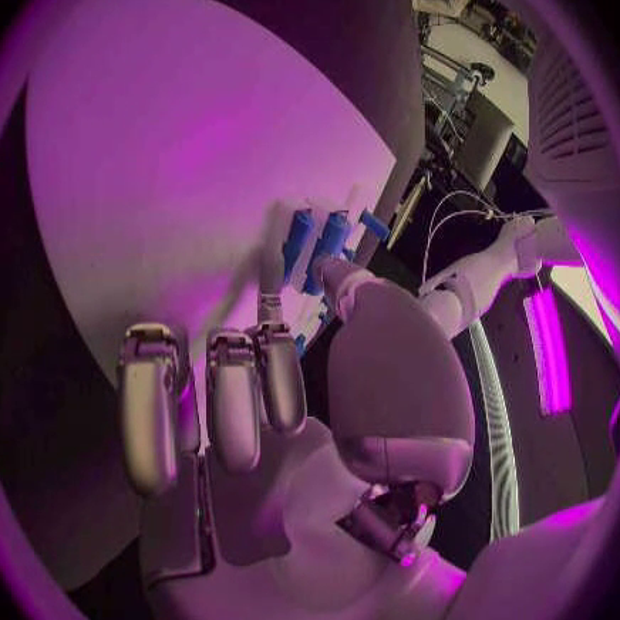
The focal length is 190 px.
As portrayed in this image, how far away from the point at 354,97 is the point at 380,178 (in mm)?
169

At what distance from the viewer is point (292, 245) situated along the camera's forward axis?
0.118 metres

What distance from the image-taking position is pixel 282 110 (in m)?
0.073

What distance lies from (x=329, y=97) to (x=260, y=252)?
9.2 centimetres

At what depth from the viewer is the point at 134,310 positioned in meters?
0.061

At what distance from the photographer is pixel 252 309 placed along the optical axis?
0.152 m

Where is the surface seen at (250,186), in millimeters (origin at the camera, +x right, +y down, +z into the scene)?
(-29, -49, 86)

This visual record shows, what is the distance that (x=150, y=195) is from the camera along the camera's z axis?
48 millimetres

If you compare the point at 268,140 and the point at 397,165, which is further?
the point at 397,165

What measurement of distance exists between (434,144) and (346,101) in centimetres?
68.3

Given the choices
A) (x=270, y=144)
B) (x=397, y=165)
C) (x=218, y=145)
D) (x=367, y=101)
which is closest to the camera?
(x=218, y=145)

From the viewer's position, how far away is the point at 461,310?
31.7cm

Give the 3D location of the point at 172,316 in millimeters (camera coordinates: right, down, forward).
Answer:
(-70, 3, 83)

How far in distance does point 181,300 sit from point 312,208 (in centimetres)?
9.0

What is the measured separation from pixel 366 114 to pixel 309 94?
0.279 feet

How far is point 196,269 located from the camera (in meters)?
0.084

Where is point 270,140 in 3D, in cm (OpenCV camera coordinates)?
(-1.9, -6.7, 7.9)

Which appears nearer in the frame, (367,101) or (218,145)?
(218,145)

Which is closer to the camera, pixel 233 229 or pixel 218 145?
pixel 218 145

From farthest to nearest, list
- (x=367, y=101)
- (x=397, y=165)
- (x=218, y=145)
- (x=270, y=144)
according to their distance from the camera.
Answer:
(x=397, y=165), (x=367, y=101), (x=270, y=144), (x=218, y=145)

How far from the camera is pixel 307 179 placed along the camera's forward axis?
0.120 m

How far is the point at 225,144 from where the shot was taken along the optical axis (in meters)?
0.062

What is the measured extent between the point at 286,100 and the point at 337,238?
0.088 meters
